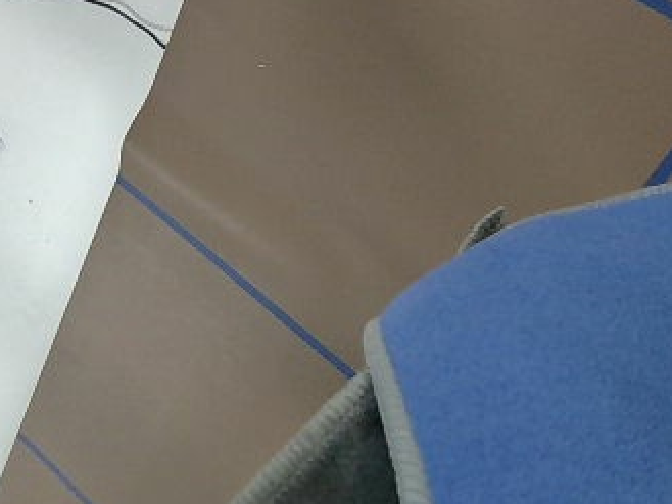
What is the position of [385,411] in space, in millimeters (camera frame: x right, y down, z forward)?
(9, 30, 183)

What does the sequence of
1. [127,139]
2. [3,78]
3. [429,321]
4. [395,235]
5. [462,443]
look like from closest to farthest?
[462,443], [429,321], [395,235], [127,139], [3,78]

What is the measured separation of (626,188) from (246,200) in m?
0.329

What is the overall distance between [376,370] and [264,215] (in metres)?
0.649

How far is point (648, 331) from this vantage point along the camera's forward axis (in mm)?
196

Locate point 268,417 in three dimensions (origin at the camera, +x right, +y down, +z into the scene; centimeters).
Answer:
(-6.5, 15.8, 90.7)

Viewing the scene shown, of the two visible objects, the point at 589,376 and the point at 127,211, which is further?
the point at 127,211

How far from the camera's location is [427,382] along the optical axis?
0.182 m

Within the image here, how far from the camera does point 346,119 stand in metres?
0.758

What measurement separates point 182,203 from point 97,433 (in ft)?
1.073

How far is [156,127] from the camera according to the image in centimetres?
86.3

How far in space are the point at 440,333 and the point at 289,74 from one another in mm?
606

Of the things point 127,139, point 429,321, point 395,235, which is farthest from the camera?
point 127,139

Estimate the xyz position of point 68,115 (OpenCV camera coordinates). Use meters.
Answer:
(-0.306, -0.157, 1.063)

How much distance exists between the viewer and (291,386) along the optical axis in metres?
0.878

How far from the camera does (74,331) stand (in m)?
1.014

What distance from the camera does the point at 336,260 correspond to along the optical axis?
2.647ft

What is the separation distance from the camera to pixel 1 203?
1.174 m

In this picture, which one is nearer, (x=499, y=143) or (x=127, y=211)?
(x=499, y=143)

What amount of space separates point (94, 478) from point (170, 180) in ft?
1.317

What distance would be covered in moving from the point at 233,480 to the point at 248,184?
1.038ft

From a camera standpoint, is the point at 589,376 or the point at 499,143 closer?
the point at 589,376

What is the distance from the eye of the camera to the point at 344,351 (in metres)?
0.834
